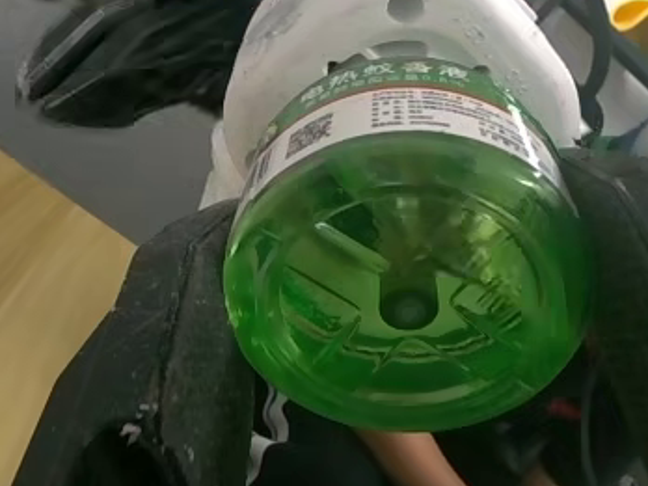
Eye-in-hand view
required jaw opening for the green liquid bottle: 4cm.
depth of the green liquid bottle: 8cm.
